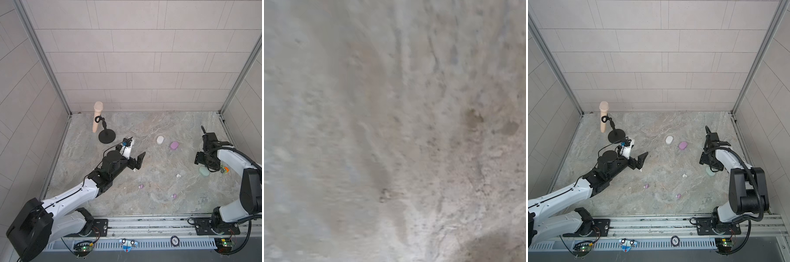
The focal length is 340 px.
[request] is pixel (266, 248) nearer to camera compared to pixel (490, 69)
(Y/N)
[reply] N
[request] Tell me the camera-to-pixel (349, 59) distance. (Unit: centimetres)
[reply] about 12.5 centimeters
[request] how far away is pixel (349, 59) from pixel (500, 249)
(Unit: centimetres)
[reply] about 8.5 centimeters
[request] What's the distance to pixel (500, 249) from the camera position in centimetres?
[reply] about 12.3 centimeters
